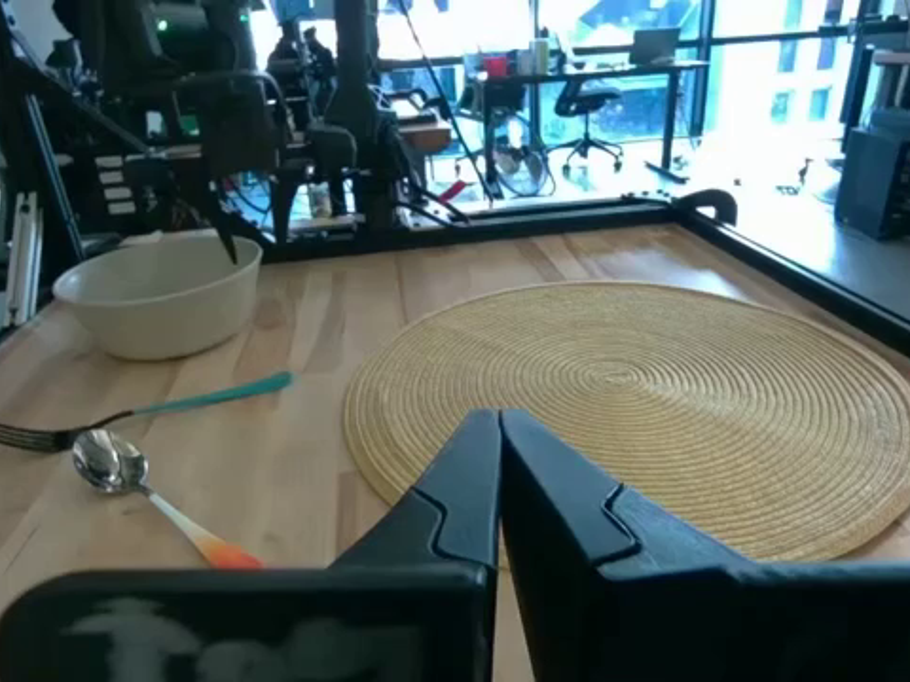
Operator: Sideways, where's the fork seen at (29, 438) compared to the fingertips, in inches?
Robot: Close to 11.8 inches to the left.
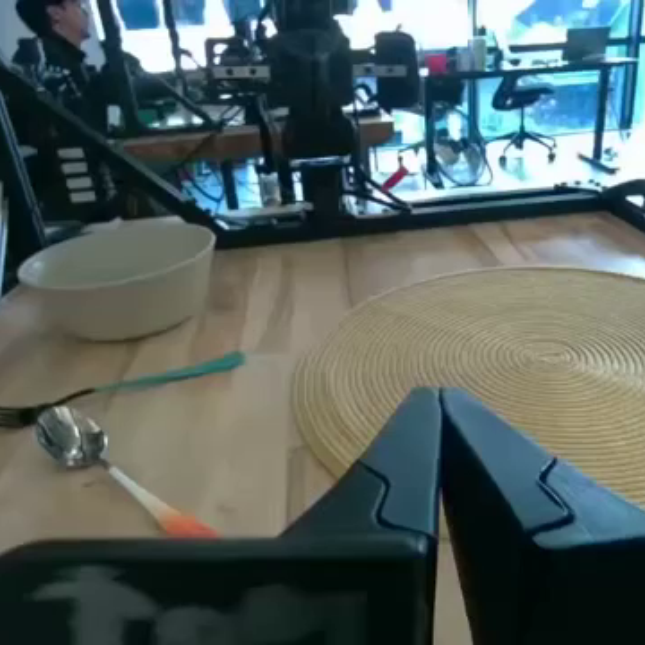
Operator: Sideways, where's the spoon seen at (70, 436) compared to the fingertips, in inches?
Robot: Close to 8.5 inches to the left.
